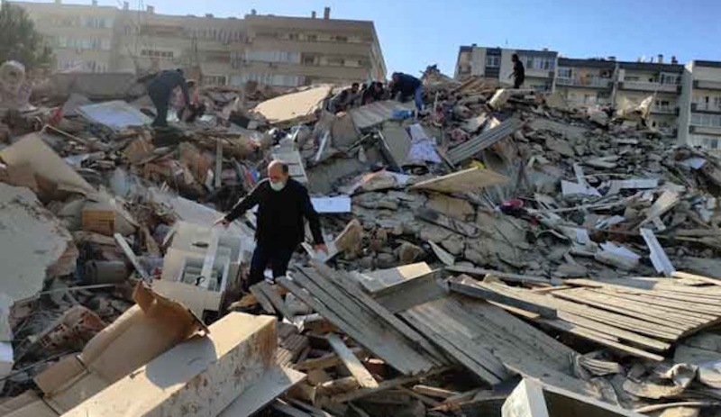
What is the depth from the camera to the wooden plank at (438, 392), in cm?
418.4
